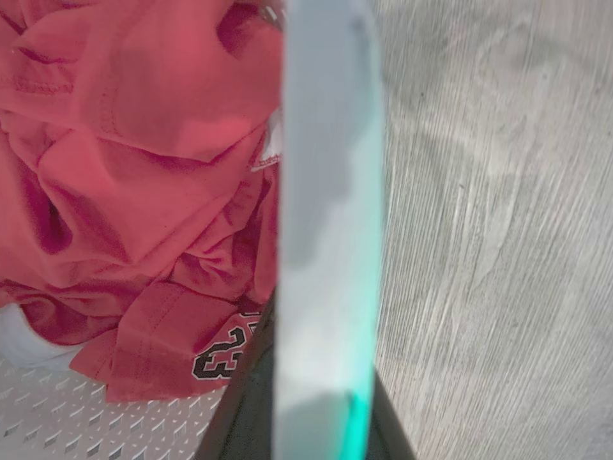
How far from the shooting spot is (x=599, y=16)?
17.1 cm

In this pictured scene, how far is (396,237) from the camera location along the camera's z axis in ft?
0.715

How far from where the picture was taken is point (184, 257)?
0.180m

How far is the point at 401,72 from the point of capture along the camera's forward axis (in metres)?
0.187

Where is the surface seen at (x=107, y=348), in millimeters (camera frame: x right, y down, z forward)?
(-116, 69, 180)

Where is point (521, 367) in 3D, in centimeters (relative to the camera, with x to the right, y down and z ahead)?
(16.2, 10.4, 23.6)

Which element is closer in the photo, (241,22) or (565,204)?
(241,22)

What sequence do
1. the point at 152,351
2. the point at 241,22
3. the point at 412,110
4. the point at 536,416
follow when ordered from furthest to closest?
1. the point at 536,416
2. the point at 412,110
3. the point at 152,351
4. the point at 241,22

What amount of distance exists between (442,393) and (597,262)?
0.145m

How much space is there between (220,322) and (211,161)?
0.092 metres

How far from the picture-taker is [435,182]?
20.7 centimetres

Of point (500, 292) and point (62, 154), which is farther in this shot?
point (500, 292)

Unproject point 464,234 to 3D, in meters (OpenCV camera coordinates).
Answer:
(0.107, 0.003, 0.215)

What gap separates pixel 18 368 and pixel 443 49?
31.3 cm

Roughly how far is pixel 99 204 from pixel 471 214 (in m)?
0.220

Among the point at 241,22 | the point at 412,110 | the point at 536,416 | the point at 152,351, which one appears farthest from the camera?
the point at 536,416

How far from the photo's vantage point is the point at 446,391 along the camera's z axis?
0.819 feet

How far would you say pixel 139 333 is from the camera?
0.550 ft

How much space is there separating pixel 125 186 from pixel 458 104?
192 millimetres

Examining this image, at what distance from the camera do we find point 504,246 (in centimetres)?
21.3

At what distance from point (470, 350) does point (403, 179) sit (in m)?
0.141

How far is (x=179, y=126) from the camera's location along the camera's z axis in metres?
0.137

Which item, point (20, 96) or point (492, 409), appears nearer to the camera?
point (20, 96)
